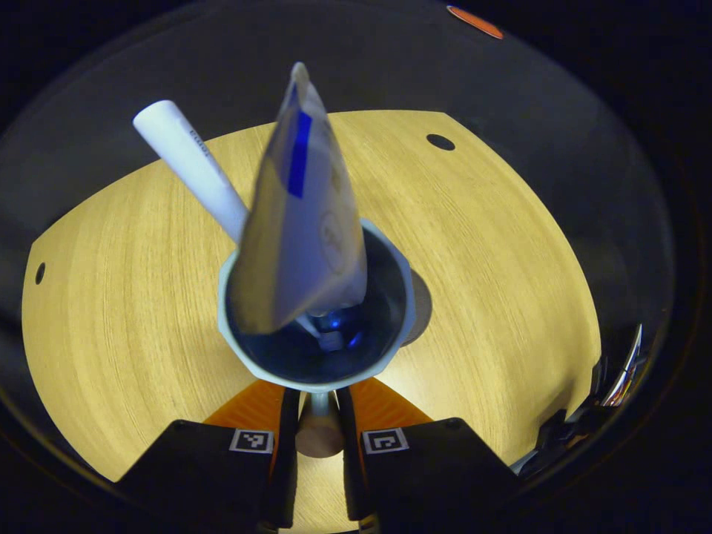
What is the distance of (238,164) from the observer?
321mm

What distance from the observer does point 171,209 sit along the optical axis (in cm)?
28.3

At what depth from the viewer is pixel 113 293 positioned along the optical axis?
218 mm

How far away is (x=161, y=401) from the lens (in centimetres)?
18.2

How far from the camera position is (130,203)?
272 millimetres
